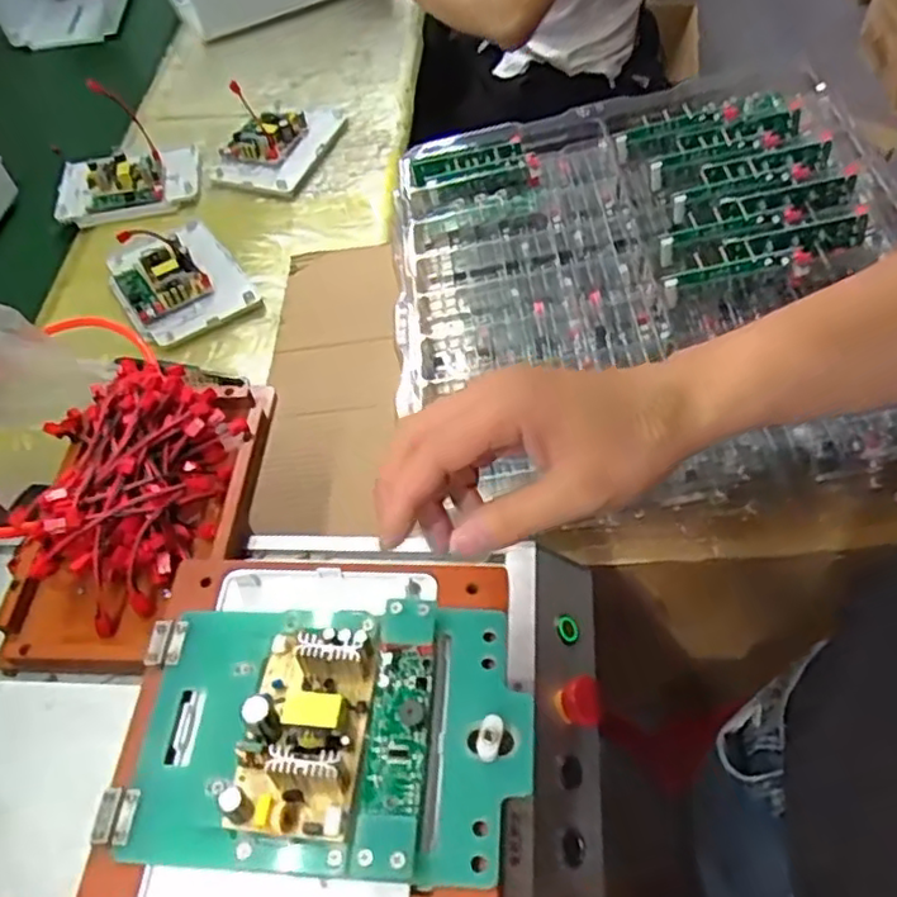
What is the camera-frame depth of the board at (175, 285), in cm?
90.8
